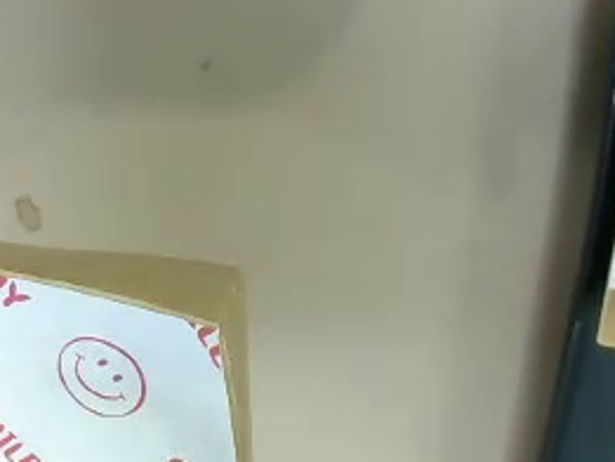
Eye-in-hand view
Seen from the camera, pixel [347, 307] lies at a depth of 14 in.
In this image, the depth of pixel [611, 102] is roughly 11 in.
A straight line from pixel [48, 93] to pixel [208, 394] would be 9 in long.
